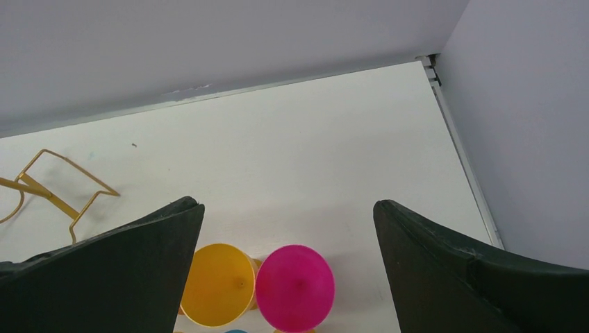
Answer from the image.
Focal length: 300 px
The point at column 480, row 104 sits 499 millimeters from the camera.
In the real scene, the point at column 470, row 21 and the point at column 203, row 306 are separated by 582 millimeters, point to point.
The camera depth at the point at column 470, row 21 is 493 millimeters.
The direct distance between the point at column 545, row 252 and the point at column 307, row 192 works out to 349 millimeters.
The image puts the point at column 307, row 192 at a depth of 510 millimeters.
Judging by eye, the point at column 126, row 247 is 83 millimeters from the camera.
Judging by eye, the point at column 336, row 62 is 590 millimeters from the camera.
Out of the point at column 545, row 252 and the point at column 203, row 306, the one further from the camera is the point at column 545, row 252.
